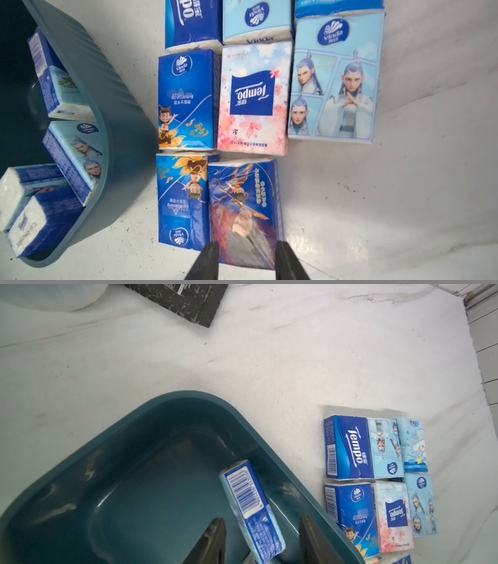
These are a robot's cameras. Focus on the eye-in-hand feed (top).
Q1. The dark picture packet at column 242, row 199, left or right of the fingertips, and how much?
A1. Left by 3 millimetres

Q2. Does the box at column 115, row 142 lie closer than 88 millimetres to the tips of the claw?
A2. No

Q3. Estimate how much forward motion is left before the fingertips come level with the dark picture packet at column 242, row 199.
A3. 42 millimetres

